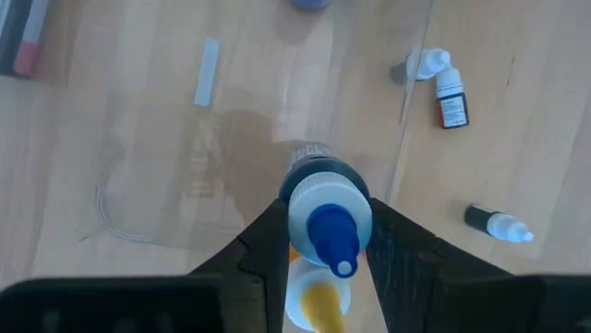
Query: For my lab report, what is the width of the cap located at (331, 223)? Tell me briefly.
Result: About 12 millimetres across.
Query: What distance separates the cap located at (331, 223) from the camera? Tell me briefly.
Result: 83 millimetres.
